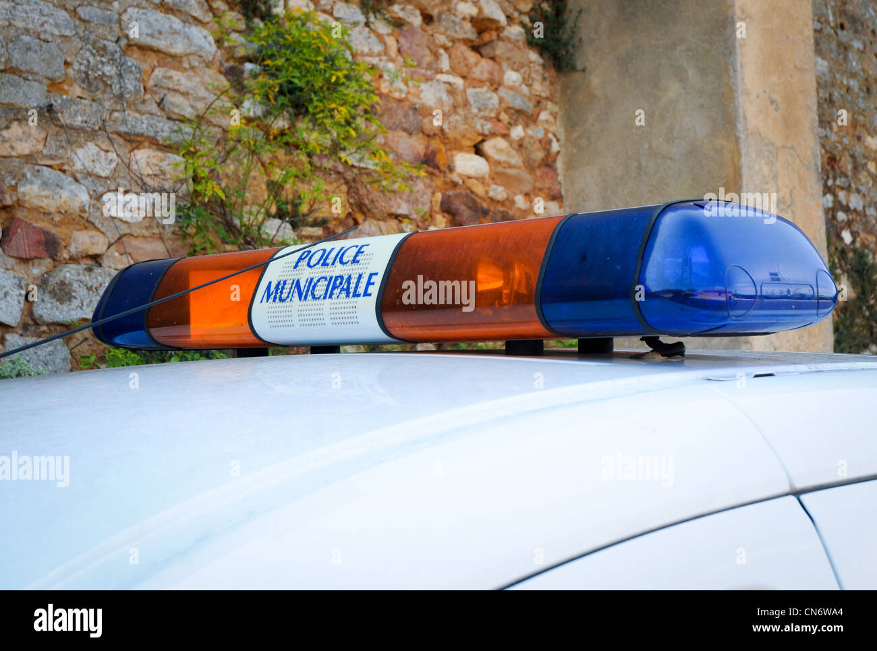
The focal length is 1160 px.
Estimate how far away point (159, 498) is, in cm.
103.2
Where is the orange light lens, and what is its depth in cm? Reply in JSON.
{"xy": [475, 268], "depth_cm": 156.1}
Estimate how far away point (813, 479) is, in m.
1.173
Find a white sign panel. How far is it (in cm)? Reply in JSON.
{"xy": [324, 293], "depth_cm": 164.9}
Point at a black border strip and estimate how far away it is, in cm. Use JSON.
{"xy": [639, 265], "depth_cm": 139.8}
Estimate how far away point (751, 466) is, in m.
1.137
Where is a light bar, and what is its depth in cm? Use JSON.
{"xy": [493, 285], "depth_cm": 153.1}
